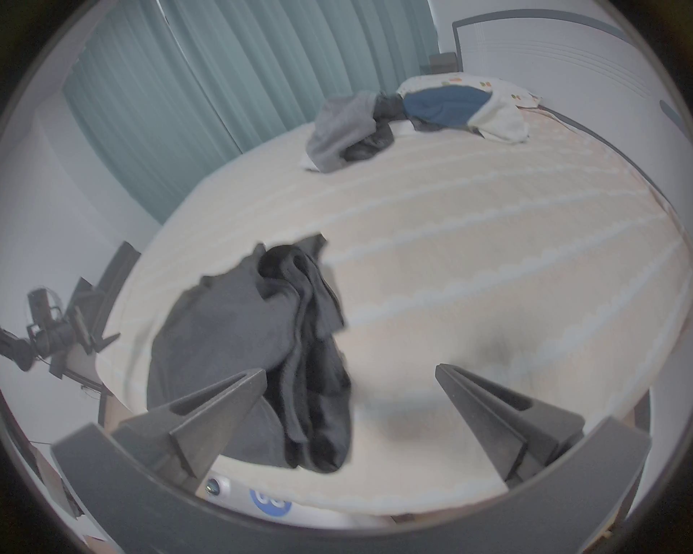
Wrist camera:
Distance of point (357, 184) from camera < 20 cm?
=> no
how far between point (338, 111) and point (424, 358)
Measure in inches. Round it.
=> 17 in
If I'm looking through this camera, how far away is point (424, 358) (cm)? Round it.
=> 13 cm
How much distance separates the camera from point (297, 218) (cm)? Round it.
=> 29 cm
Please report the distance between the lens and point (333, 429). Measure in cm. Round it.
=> 11 cm
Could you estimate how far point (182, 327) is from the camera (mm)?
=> 203 mm
